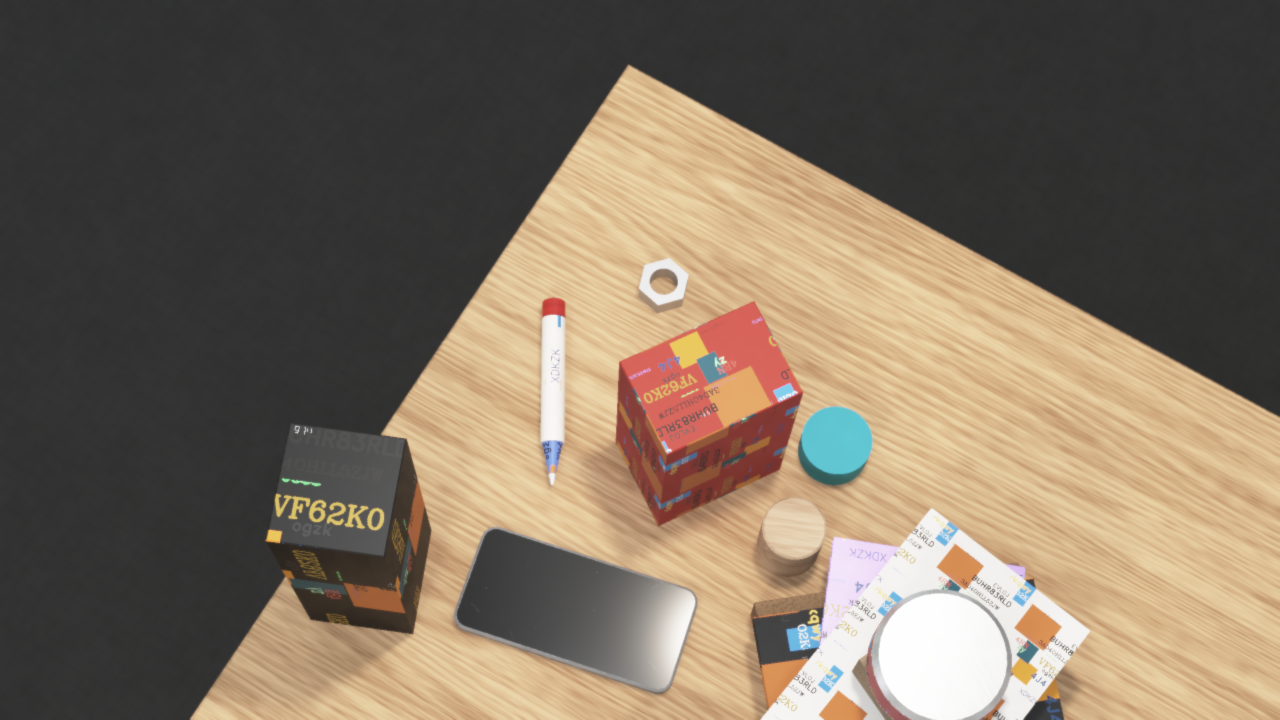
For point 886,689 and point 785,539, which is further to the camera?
point 785,539

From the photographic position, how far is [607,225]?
151.1 centimetres

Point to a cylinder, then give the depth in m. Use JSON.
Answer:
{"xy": [791, 536], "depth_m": 1.383}

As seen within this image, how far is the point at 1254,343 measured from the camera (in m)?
2.327

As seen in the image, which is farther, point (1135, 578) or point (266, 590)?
point (266, 590)

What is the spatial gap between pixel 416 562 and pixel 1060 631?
16.56 inches

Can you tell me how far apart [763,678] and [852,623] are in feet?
0.247

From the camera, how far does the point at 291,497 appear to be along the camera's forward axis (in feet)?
3.995

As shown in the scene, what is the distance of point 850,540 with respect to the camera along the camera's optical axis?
4.512ft

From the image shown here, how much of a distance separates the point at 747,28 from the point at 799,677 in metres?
1.274

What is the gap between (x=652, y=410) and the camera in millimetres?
1286

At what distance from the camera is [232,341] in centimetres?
229.8

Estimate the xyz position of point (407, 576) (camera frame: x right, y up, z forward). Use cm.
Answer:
(-14.9, -13.9, 132.8)

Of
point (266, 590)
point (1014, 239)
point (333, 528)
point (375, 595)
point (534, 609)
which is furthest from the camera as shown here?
point (1014, 239)

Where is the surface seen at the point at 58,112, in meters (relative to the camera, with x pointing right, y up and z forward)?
(-0.669, 0.285, 2.387)

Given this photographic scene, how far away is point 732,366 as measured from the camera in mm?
1297

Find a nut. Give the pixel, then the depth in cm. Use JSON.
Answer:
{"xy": [667, 272], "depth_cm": 148.8}

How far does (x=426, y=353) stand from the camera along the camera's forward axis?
90.51 inches

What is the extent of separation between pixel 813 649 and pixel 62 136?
1.355 metres
